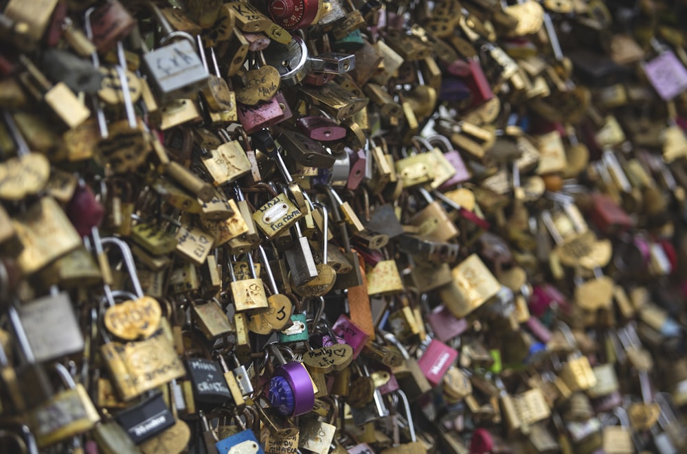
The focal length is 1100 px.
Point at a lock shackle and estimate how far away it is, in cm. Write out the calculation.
Position in the image: (126, 90)
Edge pixels: (117, 43), (132, 128)
Apparent size = √((132 − 117)² + (128 − 43)²) = 86 px
Real size ≈ 6.0 cm
Depth = focal length × real size ÷ apparent size = 1100 × 6.0 ÷ 86 = 76.7 cm
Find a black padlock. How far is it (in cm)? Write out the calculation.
Position in the image: (146, 418)
Edge pixels: (124, 427), (170, 410)
Apparent size = √((170 − 124)² + (427 − 410)²) = 49 px
Real size ≈ 3.4 cm
Depth = focal length × real size ÷ apparent size = 1100 × 3.4 ÷ 49 = 76.3 cm
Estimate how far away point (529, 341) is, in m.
1.150
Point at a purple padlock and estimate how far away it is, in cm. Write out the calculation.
Position in the image: (290, 387)
Edge pixels: (273, 344), (299, 414)
Apparent size = √((299 − 273)² + (414 − 344)²) = 75 px
Real size ≈ 5.8 cm
Depth = focal length × real size ÷ apparent size = 1100 × 5.8 ÷ 75 = 85.1 cm
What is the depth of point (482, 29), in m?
1.103
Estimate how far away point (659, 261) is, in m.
1.388
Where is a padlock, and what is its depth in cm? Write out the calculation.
Position in the image: (321, 267)
Edge pixels: (314, 296), (325, 207)
Apparent size = √((325 − 314)² + (296 − 207)²) = 90 px
Real size ≈ 7.2 cm
Depth = focal length × real size ÷ apparent size = 1100 × 7.2 ÷ 90 = 88.0 cm
